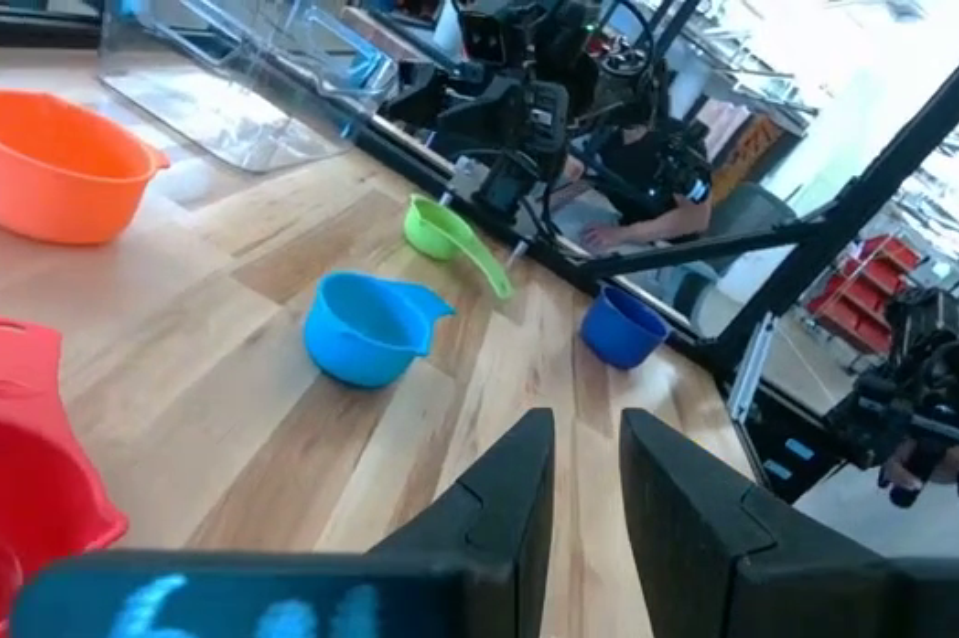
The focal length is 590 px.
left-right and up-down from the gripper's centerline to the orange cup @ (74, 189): Left: 241 mm; up: 24 mm.
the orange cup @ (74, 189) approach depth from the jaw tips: 199 mm.
